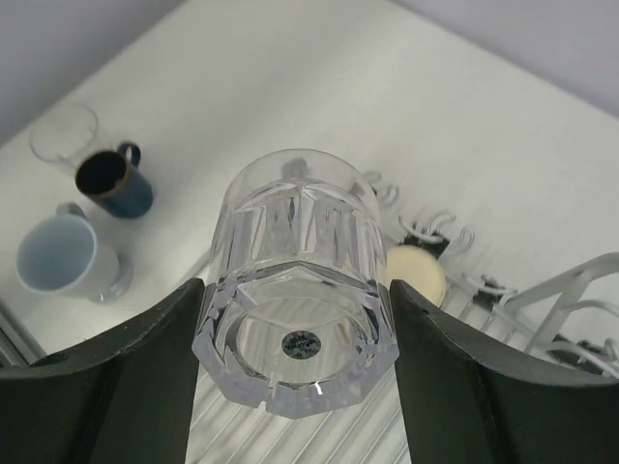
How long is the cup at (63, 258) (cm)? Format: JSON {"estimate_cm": 11.5}
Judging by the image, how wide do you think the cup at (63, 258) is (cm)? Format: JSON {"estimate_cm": 7.5}
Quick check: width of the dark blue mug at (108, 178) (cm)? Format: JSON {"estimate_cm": 6.8}
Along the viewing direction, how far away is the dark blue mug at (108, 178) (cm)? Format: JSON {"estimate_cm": 46.5}
